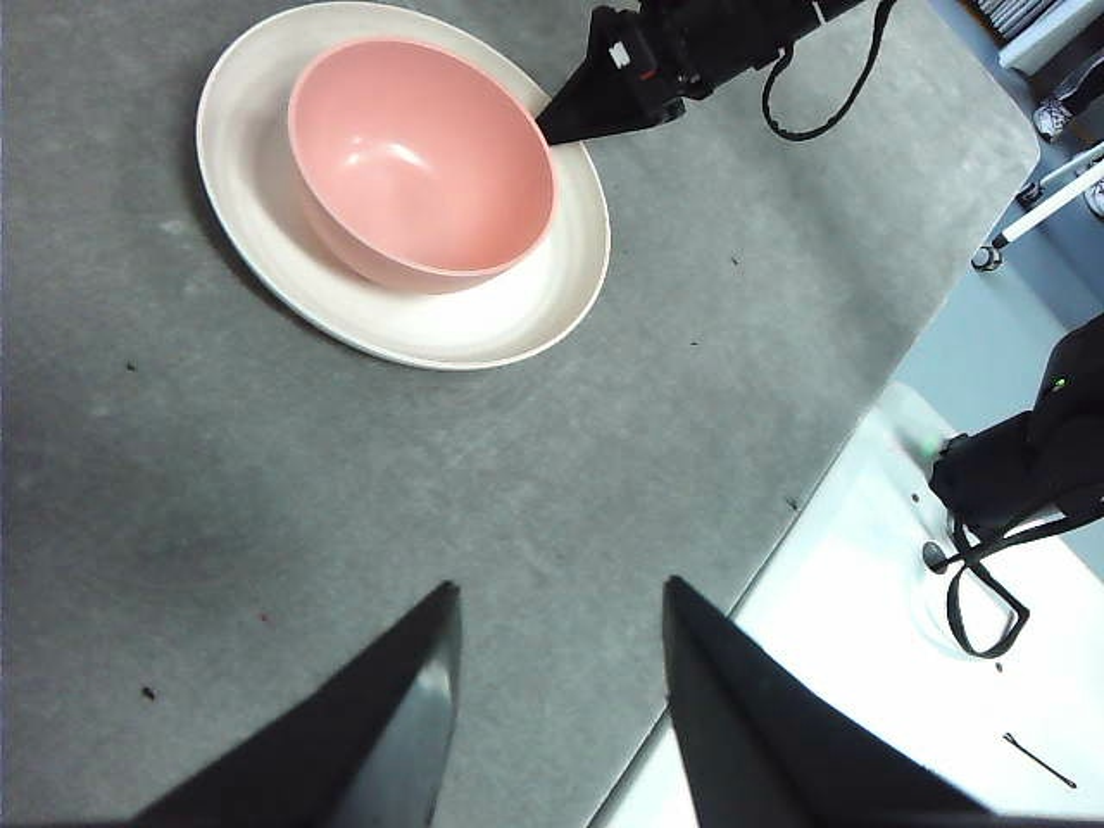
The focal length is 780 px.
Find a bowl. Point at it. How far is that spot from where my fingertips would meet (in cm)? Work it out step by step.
Where the fingertips would meet: at (571, 603), depth ≈ 12.3 cm
Bowl: at (423, 156), depth ≈ 41.1 cm
Forward = object depth − fingertip depth = 41.1 − 12.3 = 28.8 cm
Right of the fingertips ≈ -7.5 cm
Down from the fingertips ≈ -16.5 cm
Straight-line distance = √(forward² + right² + down²) = √(28.8² + (-7.5)² + (-16.5)²) = 34.0 cm
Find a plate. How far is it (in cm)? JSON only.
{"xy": [520, 311], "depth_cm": 40.2}
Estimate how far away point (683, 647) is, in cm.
10.3
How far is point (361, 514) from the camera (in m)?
0.326
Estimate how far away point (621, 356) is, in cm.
43.1
